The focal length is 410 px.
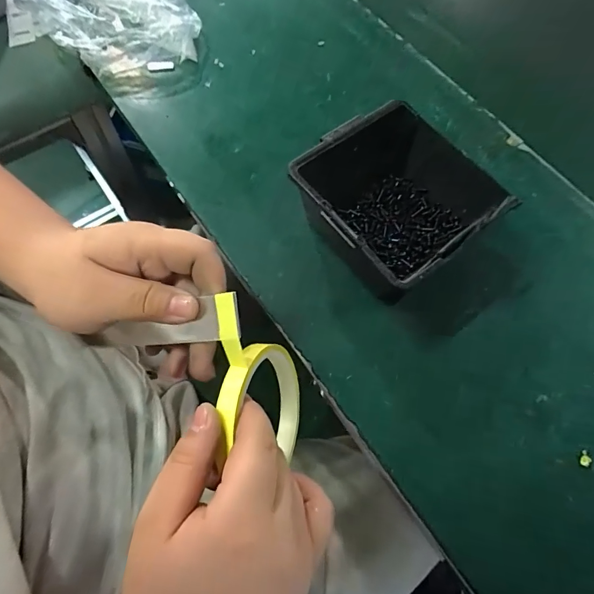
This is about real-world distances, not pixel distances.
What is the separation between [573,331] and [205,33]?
0.439m

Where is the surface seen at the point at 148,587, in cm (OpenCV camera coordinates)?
(-6.1, 12.0, 16.6)

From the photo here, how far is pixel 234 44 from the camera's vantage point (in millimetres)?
412

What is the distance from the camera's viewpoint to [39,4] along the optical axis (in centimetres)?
38.1

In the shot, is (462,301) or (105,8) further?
(105,8)

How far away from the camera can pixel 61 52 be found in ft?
1.228

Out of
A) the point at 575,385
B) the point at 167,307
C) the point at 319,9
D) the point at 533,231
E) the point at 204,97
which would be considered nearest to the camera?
the point at 167,307

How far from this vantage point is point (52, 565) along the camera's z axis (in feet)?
0.777

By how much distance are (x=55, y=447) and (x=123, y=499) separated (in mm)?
65

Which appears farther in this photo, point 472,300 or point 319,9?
point 319,9

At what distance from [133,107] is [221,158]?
0.351 feet

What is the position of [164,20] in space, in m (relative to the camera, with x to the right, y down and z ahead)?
(-0.131, -0.273, 0.389)

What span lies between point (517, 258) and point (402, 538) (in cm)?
26.6

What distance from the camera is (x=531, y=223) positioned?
348mm

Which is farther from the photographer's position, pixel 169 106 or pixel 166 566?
pixel 169 106

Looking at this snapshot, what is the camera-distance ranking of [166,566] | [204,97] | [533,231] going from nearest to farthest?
[166,566] → [533,231] → [204,97]

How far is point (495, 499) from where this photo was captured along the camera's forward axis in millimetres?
270

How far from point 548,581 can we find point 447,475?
80 millimetres

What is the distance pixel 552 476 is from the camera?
27.7 centimetres

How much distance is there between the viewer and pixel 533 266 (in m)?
0.338

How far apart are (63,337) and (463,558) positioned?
0.321 meters

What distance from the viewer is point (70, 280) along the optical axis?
0.210 meters

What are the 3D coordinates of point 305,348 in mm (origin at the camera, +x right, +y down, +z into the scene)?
(6, 37, 296)
